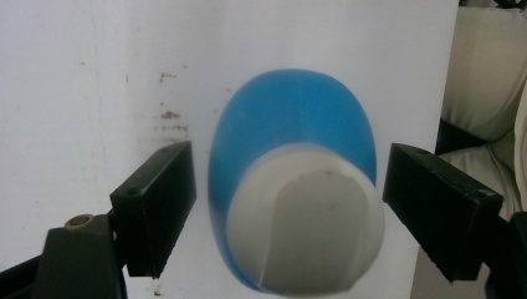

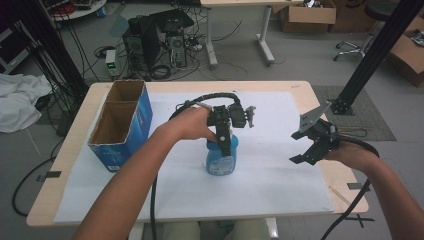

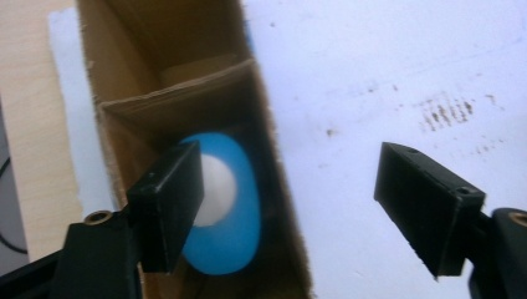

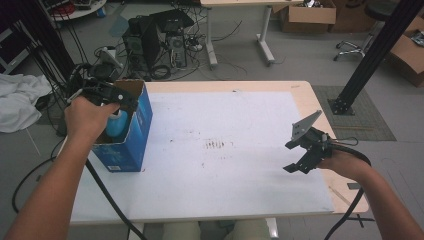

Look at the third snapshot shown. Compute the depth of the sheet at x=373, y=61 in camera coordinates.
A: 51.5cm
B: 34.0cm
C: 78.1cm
B
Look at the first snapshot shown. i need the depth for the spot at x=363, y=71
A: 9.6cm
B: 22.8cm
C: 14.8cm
B
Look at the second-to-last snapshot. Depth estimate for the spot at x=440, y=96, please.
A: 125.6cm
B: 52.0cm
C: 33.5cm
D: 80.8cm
C
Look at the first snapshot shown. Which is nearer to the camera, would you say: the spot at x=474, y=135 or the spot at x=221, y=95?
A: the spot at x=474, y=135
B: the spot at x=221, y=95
B
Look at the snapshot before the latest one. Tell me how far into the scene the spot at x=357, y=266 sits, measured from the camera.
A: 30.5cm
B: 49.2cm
A
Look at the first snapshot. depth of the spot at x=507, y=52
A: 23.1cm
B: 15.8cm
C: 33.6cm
C
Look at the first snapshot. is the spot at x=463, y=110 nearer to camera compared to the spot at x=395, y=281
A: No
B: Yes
A
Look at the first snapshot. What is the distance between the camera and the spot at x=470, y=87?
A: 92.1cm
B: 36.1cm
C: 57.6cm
B
